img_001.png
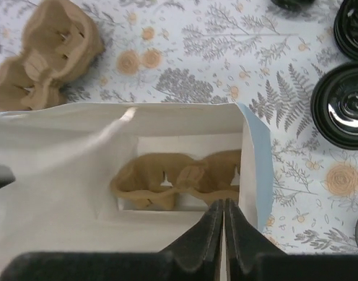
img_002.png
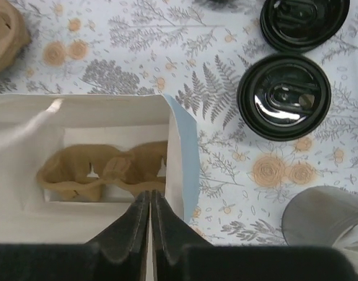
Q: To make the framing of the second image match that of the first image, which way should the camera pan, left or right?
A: left
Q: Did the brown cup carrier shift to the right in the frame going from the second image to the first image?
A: yes
